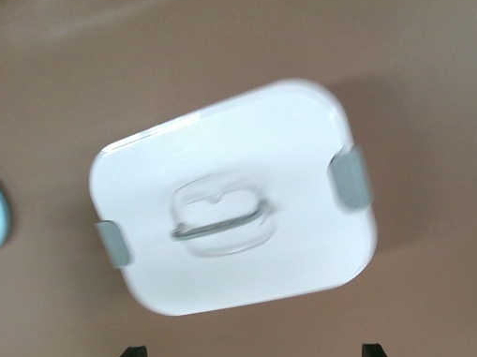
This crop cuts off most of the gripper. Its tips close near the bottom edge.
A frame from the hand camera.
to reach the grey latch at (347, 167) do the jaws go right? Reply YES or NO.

YES.

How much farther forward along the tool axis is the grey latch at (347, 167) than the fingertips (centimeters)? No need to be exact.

Something like 23 cm.

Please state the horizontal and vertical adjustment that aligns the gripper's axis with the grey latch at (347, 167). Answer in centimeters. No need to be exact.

You'd move 9 cm to the right and 9 cm up.

